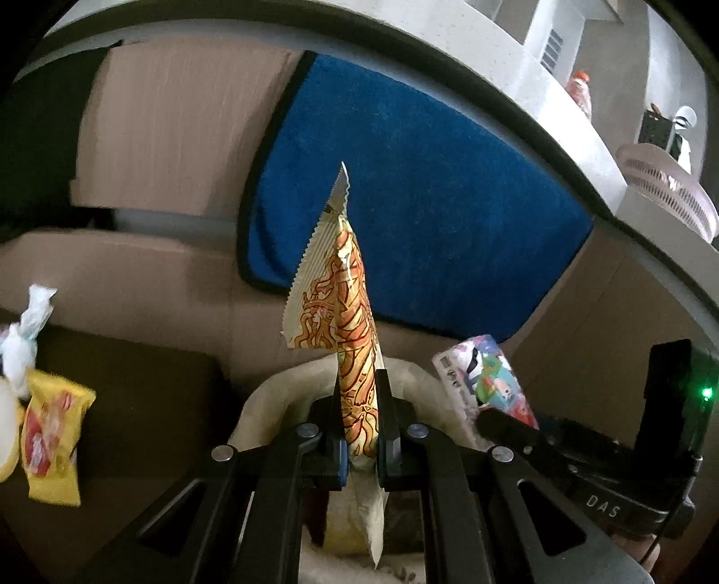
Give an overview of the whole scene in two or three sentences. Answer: A gripper holds a crumpled wrapper upright above a lined bin, with cardboard panels and a blue cloth behind it. A yellow packet and a twisted white item lie on a dark surface to the left, and a colorful packet is on the right. A pale ledge above holds a basket and a bottle.
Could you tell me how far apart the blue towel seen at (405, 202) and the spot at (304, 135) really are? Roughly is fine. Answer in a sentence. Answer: Between the blue towel seen at (405, 202) and the spot at (304, 135), the distance is 0.09 metres.
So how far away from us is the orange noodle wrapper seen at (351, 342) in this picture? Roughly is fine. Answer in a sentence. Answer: Along the camera's viewing axis, the orange noodle wrapper seen at (351, 342) is 0.08 metres out.
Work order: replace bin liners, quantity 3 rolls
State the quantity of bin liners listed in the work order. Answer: The work order lists 3 rolls of bin liners.
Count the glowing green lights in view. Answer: One
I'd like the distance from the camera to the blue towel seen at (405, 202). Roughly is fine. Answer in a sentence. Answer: The z-distance from the camera to the blue towel seen at (405, 202) is 0.19 metres.
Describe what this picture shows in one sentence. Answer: A black gripper holds an orange patterned wrapper over an open bin with a cream liner.
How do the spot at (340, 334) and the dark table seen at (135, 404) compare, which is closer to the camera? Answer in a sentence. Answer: In the depth comparison of the spot at (340, 334) and the dark table seen at (135, 404), the closer one is the spot at (340, 334).
